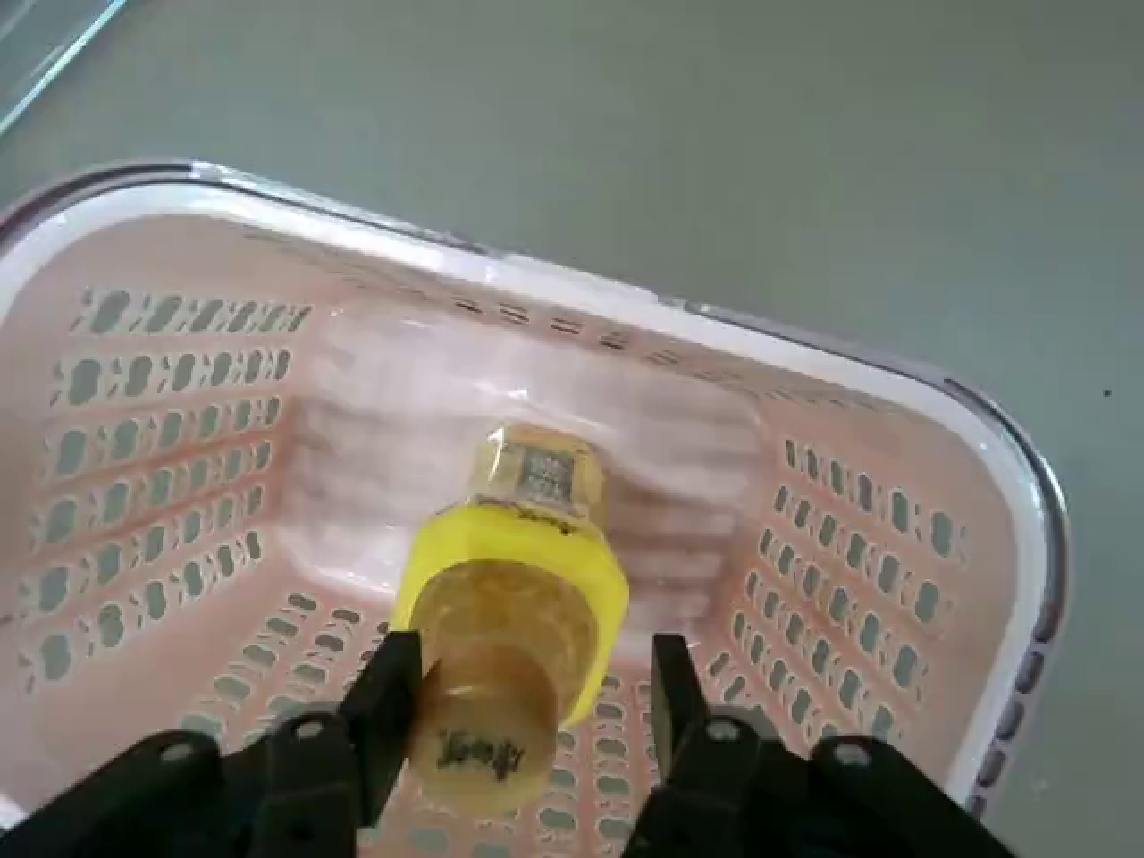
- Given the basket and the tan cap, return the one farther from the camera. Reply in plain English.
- I think the basket.
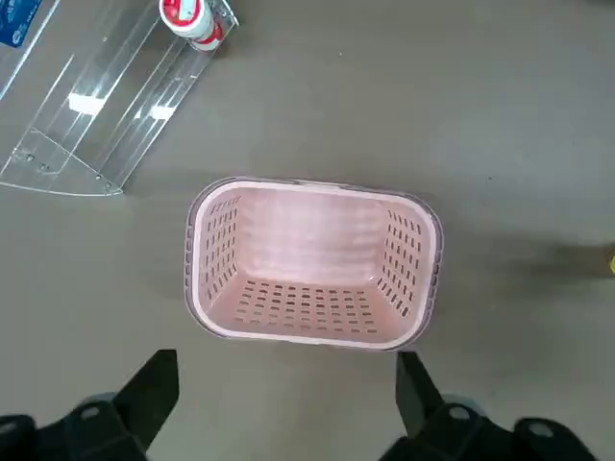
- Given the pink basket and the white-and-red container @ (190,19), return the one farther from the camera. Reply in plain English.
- I think the pink basket.
